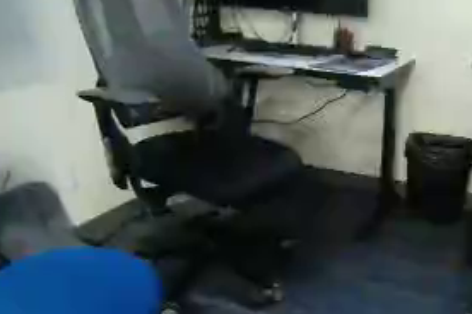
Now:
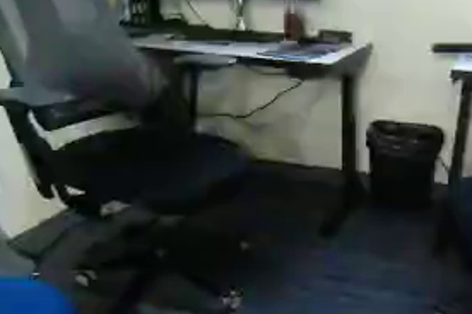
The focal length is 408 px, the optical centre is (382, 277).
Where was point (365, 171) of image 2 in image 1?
[401, 179]
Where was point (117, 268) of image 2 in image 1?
[172, 257]
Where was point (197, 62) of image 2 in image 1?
[260, 72]
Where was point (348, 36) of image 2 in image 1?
[393, 52]
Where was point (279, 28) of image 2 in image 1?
[329, 43]
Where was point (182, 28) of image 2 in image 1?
[239, 40]
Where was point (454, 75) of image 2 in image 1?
out of view
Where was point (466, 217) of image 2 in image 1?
out of view
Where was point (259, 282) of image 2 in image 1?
[298, 277]
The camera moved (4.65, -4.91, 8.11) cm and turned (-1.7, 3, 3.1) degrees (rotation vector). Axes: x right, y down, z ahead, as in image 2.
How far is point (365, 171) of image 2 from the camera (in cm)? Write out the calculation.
Match in image 1: (401, 179)
Lens distortion: small
Without the rotation = (401, 179) rotated by (1.7, -3, -3.1) degrees = (374, 166)
Disparity in x = 374 - 365 = 9 px, too small to triangulate
Estimated depth ~ 242.2 cm
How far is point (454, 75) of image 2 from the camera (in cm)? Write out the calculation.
Match in image 1: out of view, so can't triangulate
Estimated depth ~ 149.1 cm
